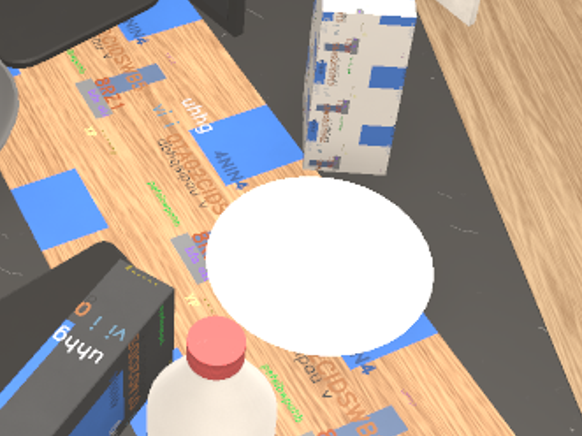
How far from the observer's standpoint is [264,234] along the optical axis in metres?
0.936

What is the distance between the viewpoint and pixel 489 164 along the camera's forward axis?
1944mm

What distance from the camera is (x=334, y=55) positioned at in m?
0.898

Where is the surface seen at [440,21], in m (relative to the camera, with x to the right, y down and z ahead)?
(0.256, -0.335, 2.155)

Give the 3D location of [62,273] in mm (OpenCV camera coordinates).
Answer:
(-163, 40, 894)

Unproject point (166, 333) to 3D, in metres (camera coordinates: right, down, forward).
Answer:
(-0.081, 0.074, 0.816)

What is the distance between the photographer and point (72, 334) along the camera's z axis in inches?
30.06

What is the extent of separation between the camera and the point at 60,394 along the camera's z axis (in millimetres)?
736

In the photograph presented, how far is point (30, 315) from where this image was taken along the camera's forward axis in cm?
86.8

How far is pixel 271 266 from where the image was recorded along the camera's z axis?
3.019 feet

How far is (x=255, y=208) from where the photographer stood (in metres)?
0.941

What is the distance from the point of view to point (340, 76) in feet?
2.997
